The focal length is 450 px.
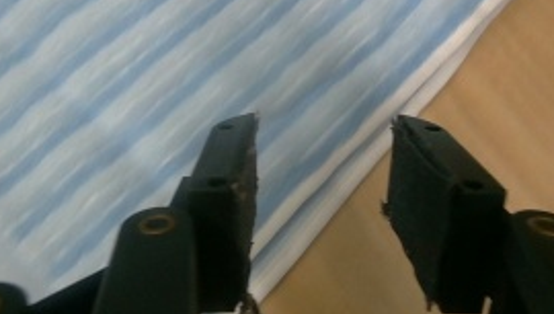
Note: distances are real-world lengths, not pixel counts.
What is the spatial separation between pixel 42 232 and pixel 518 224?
158 millimetres

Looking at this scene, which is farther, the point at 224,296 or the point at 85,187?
the point at 85,187

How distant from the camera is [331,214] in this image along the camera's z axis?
0.177m

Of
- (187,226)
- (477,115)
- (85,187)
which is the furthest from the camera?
(477,115)

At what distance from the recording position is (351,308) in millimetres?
172

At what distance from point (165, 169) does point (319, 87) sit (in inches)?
2.78

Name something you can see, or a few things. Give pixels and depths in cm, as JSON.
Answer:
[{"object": "cloth", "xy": [101, 31], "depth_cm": 18.1}]

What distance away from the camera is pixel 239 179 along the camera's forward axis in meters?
0.081

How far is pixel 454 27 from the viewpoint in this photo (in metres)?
0.197

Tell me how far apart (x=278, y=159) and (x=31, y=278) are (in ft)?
0.327

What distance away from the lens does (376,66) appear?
190 mm

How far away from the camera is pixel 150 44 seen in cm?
18.2

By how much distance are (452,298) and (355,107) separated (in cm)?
11.5

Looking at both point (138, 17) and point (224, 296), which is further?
point (138, 17)

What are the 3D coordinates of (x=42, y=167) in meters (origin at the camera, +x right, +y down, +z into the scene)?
(-0.089, 0.004, 0.169)

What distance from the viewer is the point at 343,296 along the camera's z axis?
0.566 feet

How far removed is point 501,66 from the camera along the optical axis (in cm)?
19.6

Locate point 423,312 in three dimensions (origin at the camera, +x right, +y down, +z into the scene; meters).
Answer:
(0.057, 0.060, 0.175)
